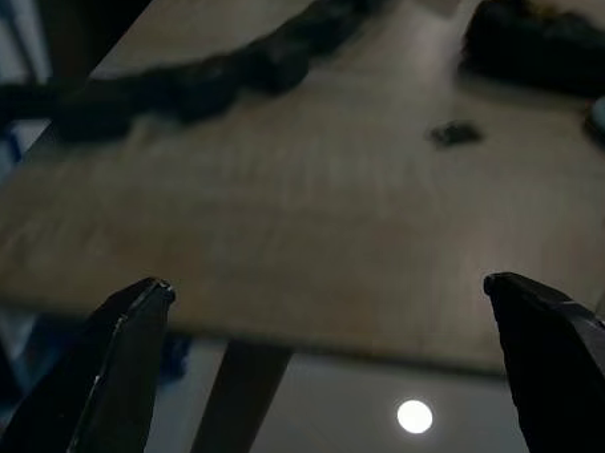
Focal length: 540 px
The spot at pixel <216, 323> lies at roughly 17.4 cm from the camera.
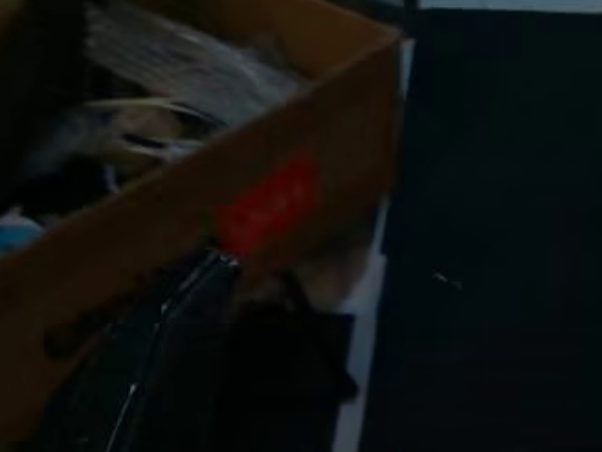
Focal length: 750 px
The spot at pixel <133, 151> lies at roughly 59.9 cm from the camera.
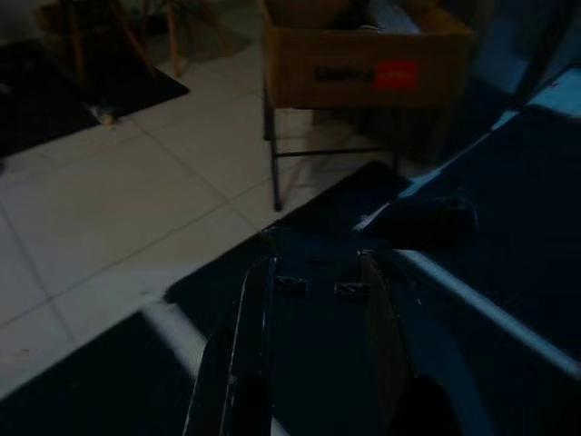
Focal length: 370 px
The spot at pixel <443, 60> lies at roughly 82.6 cm from the camera.
